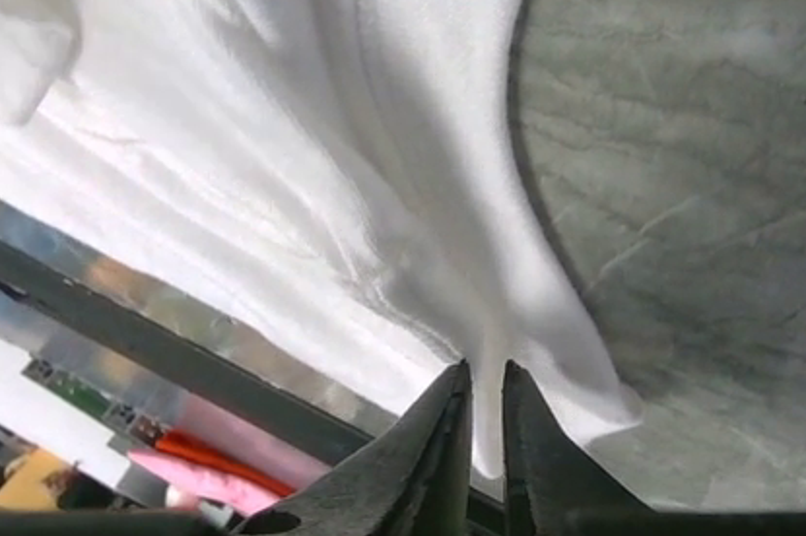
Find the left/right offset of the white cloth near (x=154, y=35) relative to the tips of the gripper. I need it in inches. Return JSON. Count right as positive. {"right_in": -2.0}
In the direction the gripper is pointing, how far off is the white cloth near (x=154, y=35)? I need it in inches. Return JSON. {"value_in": 1.0}
